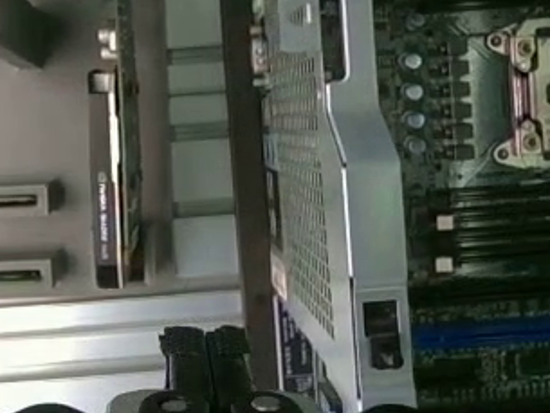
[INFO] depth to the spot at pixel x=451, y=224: 35 cm.
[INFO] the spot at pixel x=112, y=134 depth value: 28 cm.
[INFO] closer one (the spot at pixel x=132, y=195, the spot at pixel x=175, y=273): The spot at pixel x=132, y=195.
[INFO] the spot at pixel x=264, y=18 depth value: 32 cm.
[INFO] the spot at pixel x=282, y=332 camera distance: 37 cm.
